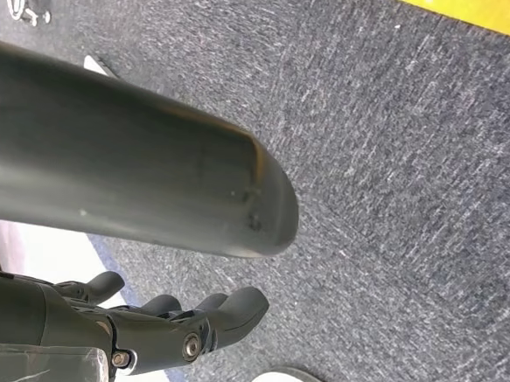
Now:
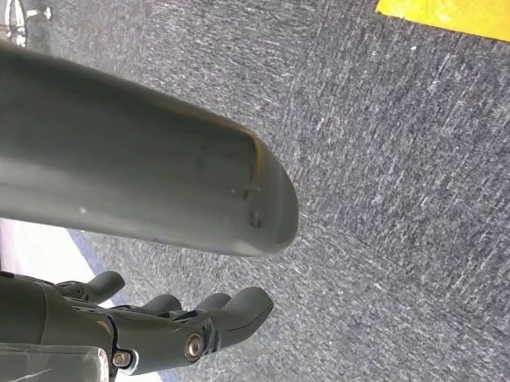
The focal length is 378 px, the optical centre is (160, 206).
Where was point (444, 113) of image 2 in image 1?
[418, 92]
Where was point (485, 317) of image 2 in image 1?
[430, 284]
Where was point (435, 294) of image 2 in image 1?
[390, 262]
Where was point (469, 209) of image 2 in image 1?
[429, 185]
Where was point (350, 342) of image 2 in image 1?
[313, 303]
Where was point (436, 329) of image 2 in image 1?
[388, 293]
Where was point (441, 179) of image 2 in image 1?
[407, 156]
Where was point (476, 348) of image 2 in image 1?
[419, 311]
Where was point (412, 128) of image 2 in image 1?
[387, 105]
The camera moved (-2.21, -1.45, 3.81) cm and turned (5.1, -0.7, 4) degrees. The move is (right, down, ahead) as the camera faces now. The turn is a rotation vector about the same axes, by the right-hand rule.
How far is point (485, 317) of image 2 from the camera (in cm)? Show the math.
Match in image 1: (430, 284)
Lens distortion: small
Without the rotation = (430, 284) rotated by (-5.1, 0.7, -4) degrees = (449, 301)
Disparity in x = 449 - 485 = -36 px
Pixels from centre = 449 - 160 = 289 px
Depth = (focal length × move right - pixels from centre × move ahead) / disparity = (378 × (-2.21) - 289 × 3.81) / (-36) = (-835.38 - 1101.09) / (-36) = -1936.47 / (-36) = 53.8 cm
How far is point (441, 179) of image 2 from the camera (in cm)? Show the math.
Match in image 1: (407, 156)
Lens distortion: small
Without the rotation = (407, 156) rotated by (-5.1, 0.7, -4) degrees = (408, 172)
Disparity in x = 408 - 441 = -33 px
Pixels from centre = 408 - 160 = 248 px
Depth = (focal length × move right - pixels from centre × move ahead) / disparity = (378 × (-2.21) - 248 × 3.81) / (-33) = (-835.38 - 944.88) / (-33) = -1780.26 / (-33) = 53.9 cm
